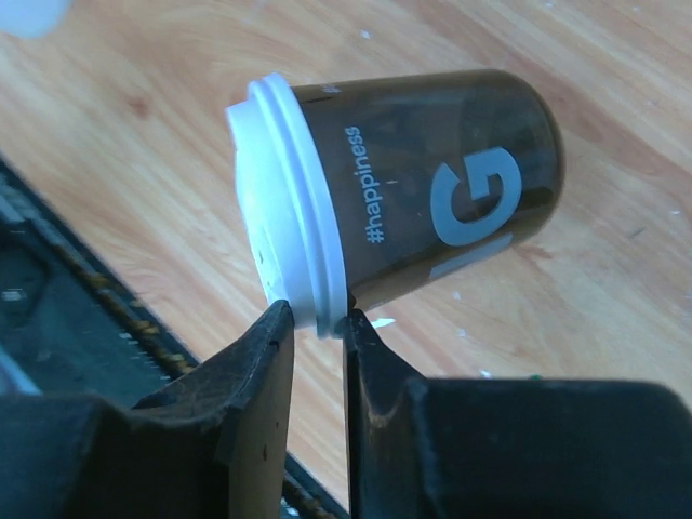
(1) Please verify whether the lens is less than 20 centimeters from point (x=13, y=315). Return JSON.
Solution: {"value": false}
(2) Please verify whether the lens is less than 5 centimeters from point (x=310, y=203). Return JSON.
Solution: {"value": false}
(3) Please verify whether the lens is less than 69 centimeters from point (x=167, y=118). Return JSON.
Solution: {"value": true}
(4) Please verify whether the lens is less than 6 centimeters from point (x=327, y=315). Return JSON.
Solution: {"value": false}
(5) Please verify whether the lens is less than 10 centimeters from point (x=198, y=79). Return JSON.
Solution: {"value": false}
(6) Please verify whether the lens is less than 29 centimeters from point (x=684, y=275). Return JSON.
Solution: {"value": true}
